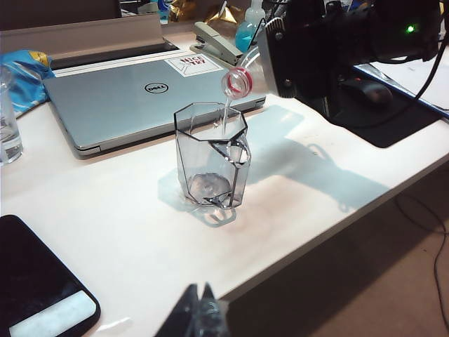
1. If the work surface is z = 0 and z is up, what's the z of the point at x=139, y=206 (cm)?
Around 0.0 centimetres
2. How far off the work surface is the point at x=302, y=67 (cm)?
Around 15.4 centimetres
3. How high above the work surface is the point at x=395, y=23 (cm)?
Around 20.8 centimetres
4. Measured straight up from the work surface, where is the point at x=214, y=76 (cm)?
Around 2.1 centimetres
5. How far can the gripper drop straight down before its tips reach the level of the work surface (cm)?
Around 19.5 centimetres
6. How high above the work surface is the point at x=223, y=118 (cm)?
Around 8.9 centimetres
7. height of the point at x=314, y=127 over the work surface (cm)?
Around 0.0 centimetres
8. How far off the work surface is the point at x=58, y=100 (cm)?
Around 2.2 centimetres
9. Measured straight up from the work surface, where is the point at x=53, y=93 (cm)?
Around 2.2 centimetres
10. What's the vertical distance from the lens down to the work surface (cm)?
Around 28.6 centimetres
